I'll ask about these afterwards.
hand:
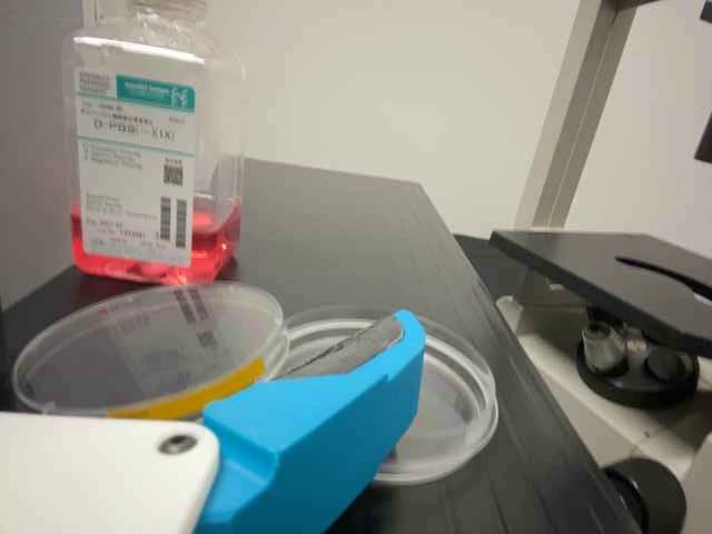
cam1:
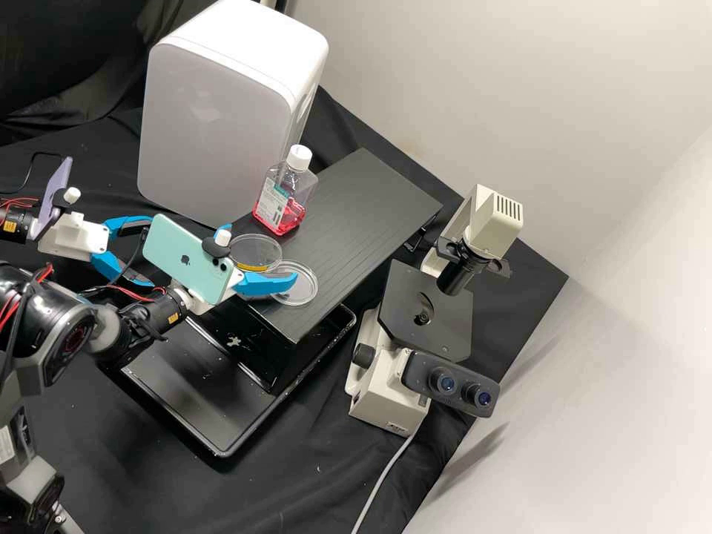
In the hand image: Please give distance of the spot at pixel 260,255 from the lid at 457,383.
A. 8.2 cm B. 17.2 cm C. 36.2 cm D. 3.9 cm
B.
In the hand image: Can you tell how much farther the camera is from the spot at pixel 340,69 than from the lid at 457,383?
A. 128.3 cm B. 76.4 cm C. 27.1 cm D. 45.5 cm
B.
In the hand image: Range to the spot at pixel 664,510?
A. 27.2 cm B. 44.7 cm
A.
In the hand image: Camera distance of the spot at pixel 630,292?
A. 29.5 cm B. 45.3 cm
A.
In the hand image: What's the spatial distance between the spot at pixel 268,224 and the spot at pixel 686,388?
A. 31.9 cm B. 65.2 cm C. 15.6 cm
A.
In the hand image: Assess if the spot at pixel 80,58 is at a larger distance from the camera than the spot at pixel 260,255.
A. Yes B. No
B.
